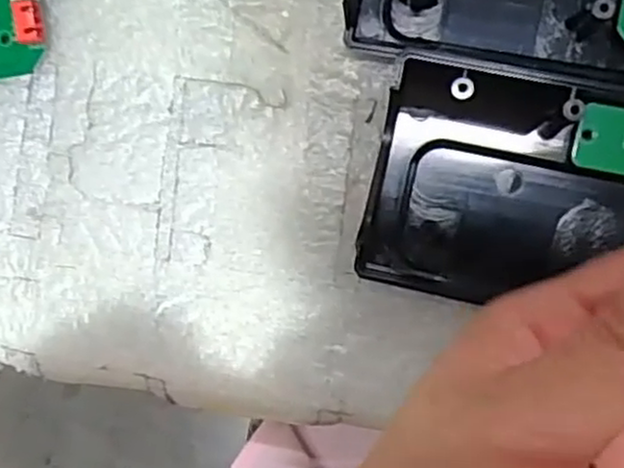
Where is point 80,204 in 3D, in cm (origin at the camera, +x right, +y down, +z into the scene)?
(-7.9, -1.0, 24.3)

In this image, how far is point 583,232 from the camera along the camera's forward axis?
0.220 meters

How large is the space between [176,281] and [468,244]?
0.095 metres

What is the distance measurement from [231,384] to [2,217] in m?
0.097

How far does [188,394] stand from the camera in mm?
246

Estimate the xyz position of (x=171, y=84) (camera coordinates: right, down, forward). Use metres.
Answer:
(-0.047, -0.049, 0.238)

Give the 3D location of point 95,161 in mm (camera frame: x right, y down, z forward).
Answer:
(-73, -24, 242)

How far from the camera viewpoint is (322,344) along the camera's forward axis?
9.15 inches

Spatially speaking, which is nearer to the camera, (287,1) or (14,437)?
(287,1)

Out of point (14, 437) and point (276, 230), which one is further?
point (14, 437)

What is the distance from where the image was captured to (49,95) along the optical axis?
0.805 ft

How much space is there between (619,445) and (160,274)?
14.4 centimetres

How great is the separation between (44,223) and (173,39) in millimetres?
76

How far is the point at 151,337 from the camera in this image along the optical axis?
0.786 feet

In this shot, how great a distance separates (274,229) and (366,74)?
0.057m

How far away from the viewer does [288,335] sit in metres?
0.235

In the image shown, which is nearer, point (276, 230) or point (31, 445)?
point (276, 230)

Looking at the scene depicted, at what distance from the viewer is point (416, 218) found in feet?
0.736

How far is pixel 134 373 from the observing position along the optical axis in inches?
9.63

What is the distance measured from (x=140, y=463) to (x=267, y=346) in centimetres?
96.0

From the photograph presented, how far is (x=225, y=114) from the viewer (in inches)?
9.28
